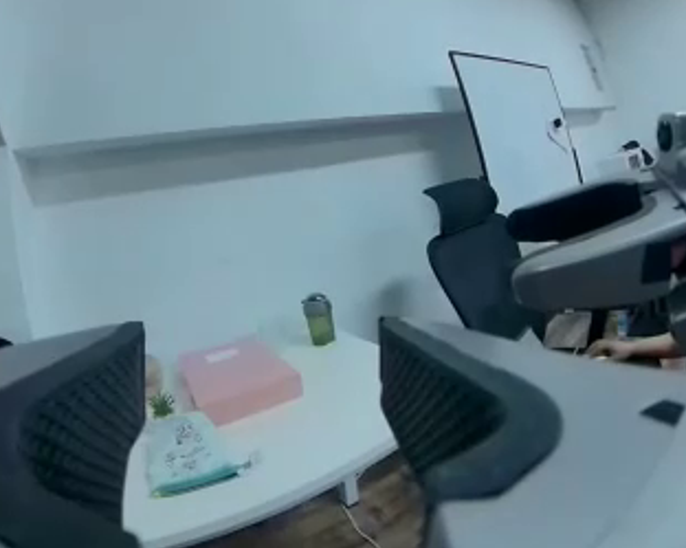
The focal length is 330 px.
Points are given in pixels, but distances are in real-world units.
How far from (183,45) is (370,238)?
1051 mm

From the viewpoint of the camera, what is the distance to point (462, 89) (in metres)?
1.317

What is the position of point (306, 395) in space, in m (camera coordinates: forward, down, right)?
(0.796, 0.282, -0.076)

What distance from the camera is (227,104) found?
891 millimetres

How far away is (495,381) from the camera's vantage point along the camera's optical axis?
0.222 feet

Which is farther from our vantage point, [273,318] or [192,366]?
[273,318]

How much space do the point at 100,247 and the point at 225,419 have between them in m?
0.646

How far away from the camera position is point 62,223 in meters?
0.793

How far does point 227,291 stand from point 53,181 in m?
0.684

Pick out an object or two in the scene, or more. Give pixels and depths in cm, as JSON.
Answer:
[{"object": "pouch", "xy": [183, 452], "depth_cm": 58.0}]

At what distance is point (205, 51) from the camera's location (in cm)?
82.8

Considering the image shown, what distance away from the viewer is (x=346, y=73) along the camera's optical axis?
3.726 ft

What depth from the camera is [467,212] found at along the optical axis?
1.142 m

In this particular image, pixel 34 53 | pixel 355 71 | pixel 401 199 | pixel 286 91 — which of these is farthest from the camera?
pixel 401 199

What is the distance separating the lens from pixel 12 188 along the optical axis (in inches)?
22.88

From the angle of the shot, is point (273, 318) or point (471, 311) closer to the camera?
point (471, 311)

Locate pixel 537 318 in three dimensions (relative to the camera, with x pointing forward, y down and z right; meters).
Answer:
(1.272, 0.194, 0.730)

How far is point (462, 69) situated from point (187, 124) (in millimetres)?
1231
